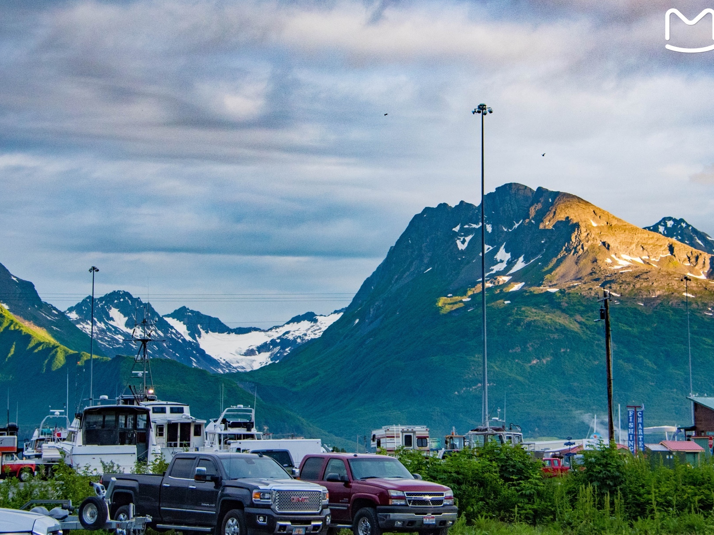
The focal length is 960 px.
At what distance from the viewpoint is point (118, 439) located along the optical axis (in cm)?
4304

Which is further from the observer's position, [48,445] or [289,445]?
[48,445]

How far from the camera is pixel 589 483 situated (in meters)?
29.8

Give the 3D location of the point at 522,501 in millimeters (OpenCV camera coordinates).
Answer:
(5103, 7190, 29377)

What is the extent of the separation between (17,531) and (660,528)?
19097 mm

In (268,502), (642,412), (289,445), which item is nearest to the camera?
(268,502)

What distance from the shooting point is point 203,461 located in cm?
2284

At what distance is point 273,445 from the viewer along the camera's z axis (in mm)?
43739

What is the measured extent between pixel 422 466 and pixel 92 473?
11.0 m

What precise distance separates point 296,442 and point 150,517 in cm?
2193

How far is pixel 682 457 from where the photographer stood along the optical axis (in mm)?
51959

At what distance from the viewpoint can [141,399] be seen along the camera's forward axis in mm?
63737

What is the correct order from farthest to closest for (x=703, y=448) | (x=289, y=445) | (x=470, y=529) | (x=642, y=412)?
(x=703, y=448), (x=642, y=412), (x=289, y=445), (x=470, y=529)

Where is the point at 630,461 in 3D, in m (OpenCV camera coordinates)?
(8.90, 6.34, 31.06)

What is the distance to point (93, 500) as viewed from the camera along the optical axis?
20.1 meters

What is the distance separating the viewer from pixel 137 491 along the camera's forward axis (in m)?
23.6

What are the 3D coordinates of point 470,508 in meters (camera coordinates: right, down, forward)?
(3.49, 7.39, 29.34)

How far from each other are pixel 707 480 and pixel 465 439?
1388 inches

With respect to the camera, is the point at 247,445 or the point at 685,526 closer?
the point at 685,526

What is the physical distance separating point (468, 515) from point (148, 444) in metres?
17.3

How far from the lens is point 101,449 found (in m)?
34.2

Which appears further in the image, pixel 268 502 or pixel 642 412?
pixel 642 412

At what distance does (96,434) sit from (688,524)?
26567mm
